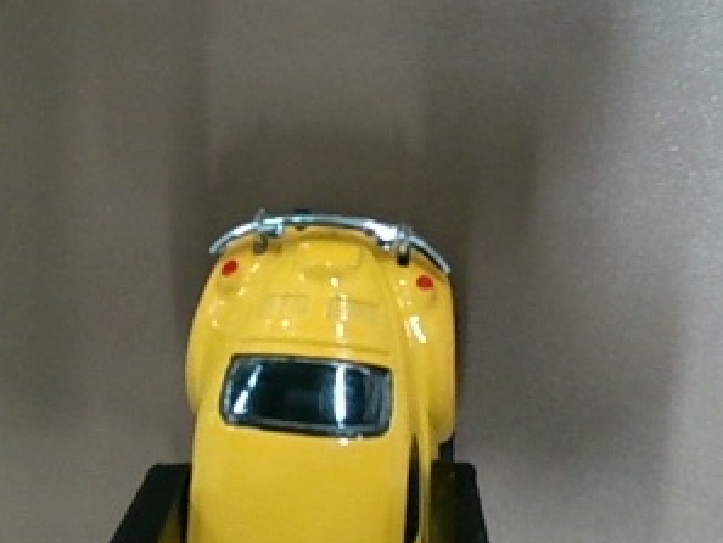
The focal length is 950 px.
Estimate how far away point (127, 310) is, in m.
0.177
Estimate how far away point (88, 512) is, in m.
0.186
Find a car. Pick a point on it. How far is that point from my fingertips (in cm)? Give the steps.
Where the fingertips would meet: pixel (308, 516), depth ≈ 16.4 cm
Car: pixel (320, 344), depth ≈ 14.5 cm
Forward = object depth - fingertip depth = 14.5 - 16.4 = -1.9 cm
Right of the fingertips ≈ 0.3 cm
Down from the fingertips ≈ -3.4 cm
Straight-line distance = √(forward² + right² + down²) = √((-1.9)² + 0.3² + (-3.4)²) = 3.9 cm
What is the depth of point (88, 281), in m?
0.177
